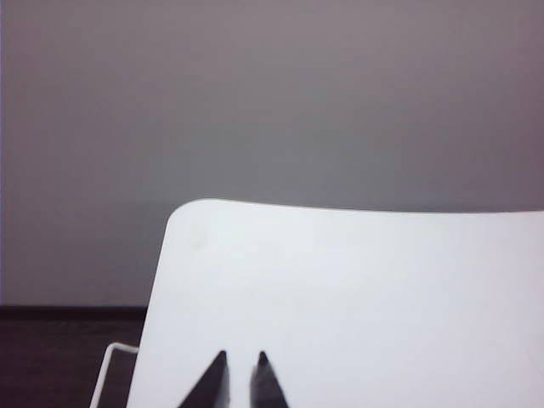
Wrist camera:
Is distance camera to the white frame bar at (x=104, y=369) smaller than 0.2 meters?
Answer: No.
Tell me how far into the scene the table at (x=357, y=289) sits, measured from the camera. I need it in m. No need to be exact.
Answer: 0.37
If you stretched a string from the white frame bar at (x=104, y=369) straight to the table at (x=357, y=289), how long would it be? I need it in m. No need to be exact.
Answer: 0.23
